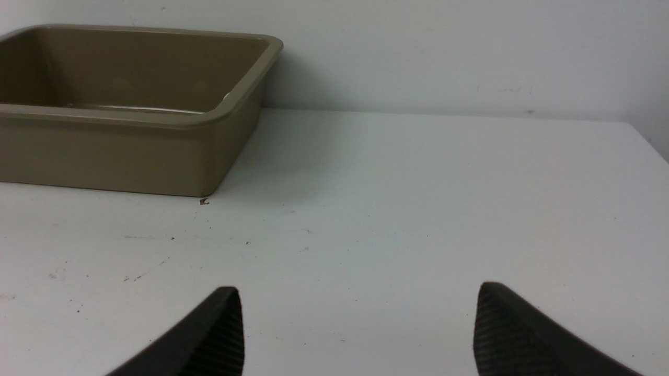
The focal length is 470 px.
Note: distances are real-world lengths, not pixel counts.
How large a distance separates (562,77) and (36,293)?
56.6cm

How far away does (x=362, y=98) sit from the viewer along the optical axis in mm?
595

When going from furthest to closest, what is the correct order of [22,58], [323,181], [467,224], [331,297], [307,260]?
[22,58], [323,181], [467,224], [307,260], [331,297]

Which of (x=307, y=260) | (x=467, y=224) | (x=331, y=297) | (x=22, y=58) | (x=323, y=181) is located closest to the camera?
(x=331, y=297)

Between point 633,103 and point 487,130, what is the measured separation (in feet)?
0.612

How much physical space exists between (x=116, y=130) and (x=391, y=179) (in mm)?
246

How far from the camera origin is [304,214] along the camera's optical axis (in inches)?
16.35

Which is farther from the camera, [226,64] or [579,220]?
[226,64]

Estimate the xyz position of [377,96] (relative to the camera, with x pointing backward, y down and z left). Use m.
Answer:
(-0.593, -0.126, -0.040)

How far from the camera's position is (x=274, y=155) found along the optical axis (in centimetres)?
50.2

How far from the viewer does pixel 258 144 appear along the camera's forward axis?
1.712 feet

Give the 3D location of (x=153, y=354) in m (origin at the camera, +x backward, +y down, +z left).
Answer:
(-0.084, 0.028, 0.034)

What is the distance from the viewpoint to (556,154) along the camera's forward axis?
0.503 m

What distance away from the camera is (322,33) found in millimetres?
553

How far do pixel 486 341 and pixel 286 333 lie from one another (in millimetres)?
217

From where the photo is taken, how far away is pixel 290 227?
1.310ft

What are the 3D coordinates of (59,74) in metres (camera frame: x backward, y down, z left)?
(-0.573, -0.147, 0.343)

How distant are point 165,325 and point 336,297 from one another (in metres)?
0.115

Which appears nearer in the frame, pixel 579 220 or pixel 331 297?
pixel 331 297

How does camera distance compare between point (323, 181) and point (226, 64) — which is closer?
point (323, 181)

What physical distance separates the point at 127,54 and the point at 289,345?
0.425 m

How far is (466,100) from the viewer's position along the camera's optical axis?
588mm

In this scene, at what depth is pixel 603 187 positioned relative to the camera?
45.3 cm
